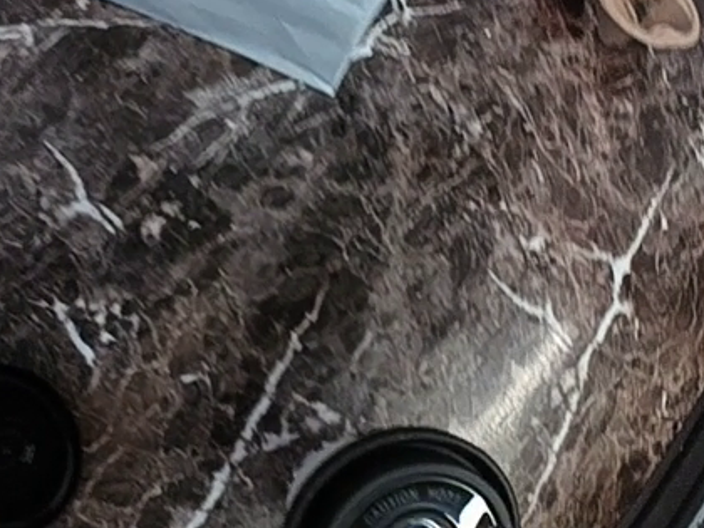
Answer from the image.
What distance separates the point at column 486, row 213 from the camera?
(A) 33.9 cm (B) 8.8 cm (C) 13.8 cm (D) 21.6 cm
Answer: A
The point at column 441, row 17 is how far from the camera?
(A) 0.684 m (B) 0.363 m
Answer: B
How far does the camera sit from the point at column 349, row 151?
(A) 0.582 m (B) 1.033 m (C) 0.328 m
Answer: C
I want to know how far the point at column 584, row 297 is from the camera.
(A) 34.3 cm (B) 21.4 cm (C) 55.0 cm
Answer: A
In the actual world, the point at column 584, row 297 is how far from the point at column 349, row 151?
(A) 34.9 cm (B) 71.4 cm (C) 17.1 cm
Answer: C
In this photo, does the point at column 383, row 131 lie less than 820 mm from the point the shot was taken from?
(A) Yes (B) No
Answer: A
